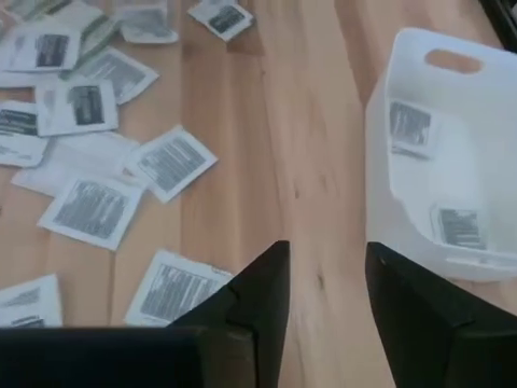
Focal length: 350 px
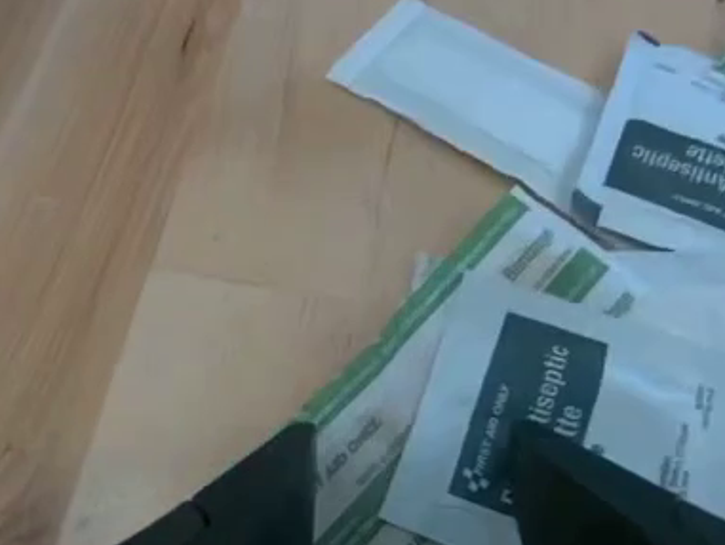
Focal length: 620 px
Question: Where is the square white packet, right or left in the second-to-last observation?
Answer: left

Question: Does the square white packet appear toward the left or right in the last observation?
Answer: right

